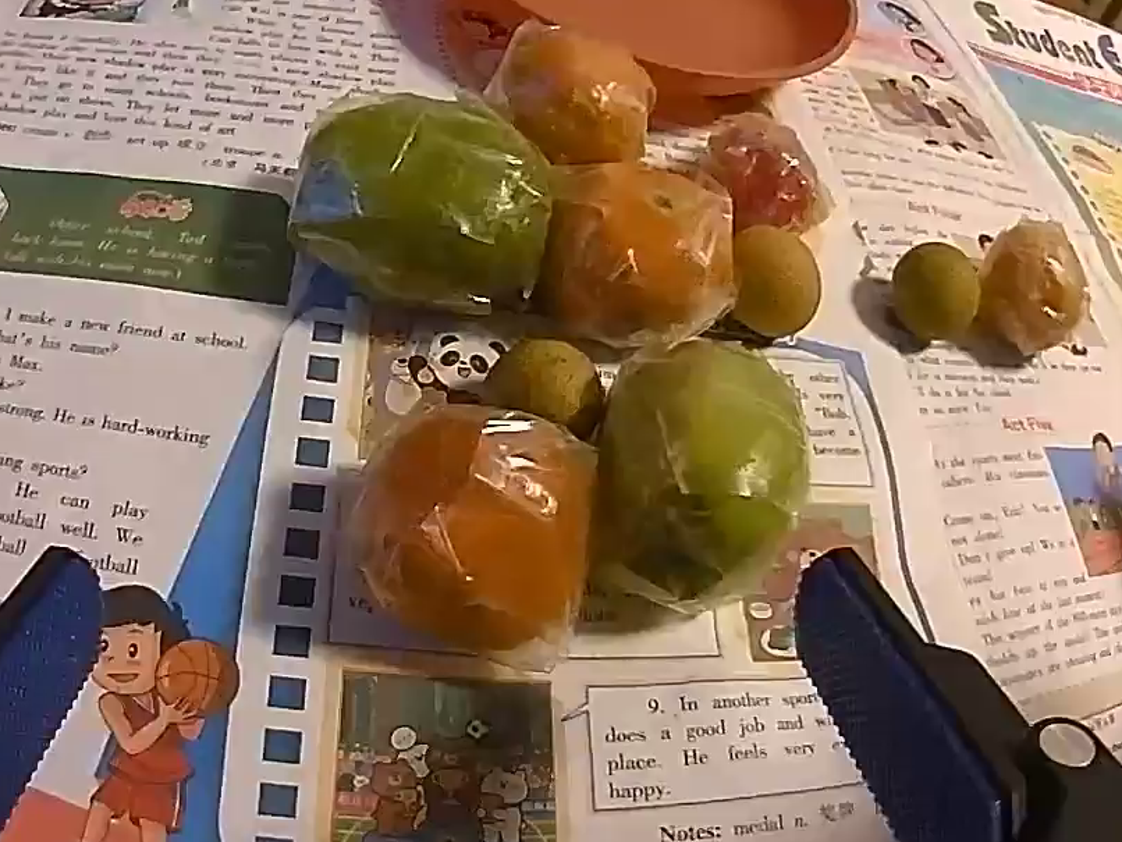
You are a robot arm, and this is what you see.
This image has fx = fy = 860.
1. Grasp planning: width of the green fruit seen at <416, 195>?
5.0 cm
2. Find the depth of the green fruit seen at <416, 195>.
16.3 cm
